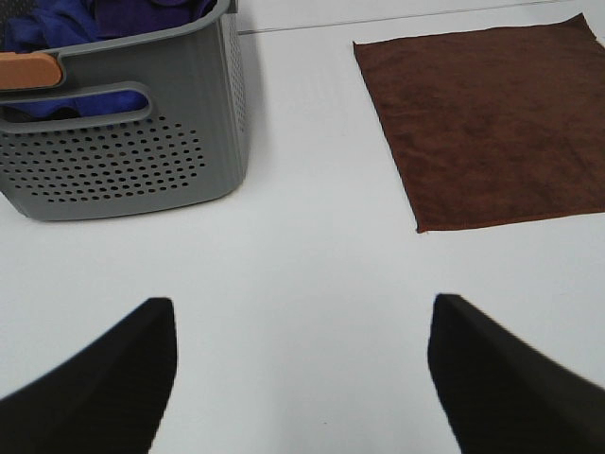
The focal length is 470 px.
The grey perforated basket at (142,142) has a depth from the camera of 15.4 inches.
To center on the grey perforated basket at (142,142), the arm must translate left.
